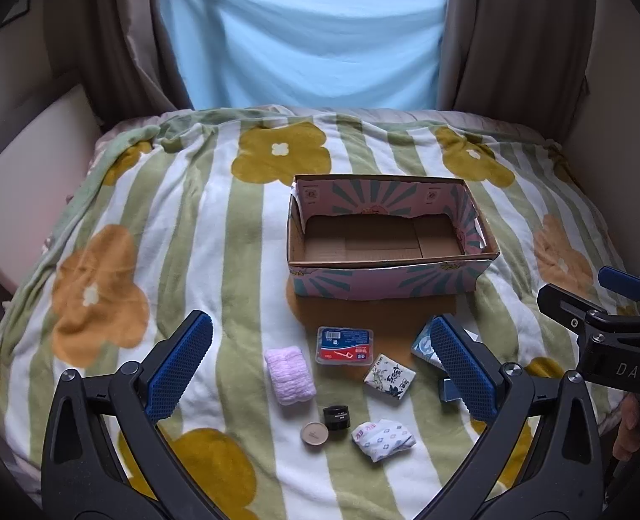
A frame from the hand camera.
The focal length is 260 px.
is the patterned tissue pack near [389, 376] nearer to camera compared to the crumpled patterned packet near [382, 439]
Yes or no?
No.

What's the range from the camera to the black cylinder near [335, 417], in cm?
Around 30.3 centimetres.

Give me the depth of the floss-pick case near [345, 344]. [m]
0.348 metres or so.

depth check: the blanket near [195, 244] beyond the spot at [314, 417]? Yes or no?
Yes.

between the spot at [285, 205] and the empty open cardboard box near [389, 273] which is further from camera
The spot at [285, 205], it's more distant.

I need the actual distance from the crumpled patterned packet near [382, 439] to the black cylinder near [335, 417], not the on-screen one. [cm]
7.0 centimetres or so.

